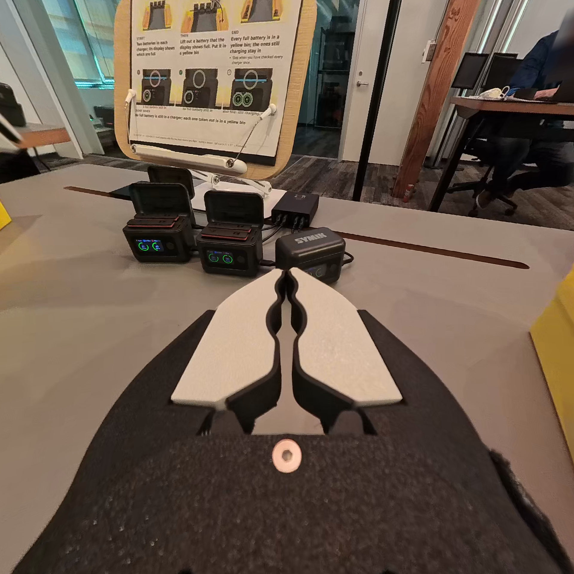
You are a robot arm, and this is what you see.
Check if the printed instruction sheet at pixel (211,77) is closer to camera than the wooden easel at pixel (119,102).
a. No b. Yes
b. Yes
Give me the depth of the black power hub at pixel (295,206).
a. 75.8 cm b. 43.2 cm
b. 43.2 cm
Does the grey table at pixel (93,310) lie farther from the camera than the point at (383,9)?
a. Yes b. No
b. No
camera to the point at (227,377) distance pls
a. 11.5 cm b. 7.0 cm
b. 7.0 cm
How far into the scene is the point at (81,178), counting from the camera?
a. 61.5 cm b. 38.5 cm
a. 61.5 cm
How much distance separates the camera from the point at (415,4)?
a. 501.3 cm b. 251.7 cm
b. 251.7 cm
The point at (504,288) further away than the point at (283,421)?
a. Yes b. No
a. Yes
